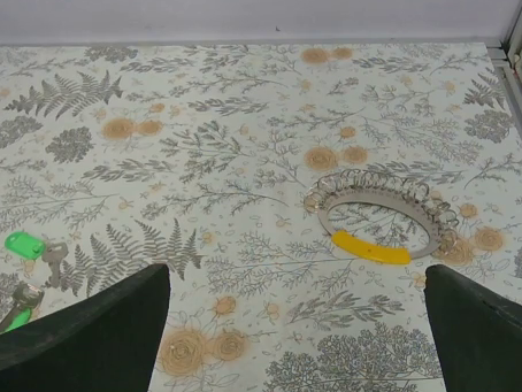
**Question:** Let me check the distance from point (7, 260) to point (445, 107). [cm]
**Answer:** ~53.5 cm

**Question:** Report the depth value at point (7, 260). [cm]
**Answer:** The camera is 47.7 cm from point (7, 260).

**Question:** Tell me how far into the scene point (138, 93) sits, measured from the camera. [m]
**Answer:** Point (138, 93) sits about 0.629 m away.

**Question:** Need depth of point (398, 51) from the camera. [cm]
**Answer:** 64.6 cm from the camera.

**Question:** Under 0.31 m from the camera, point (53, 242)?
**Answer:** no

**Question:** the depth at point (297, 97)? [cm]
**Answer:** Roughly 60.0 cm from the viewpoint.

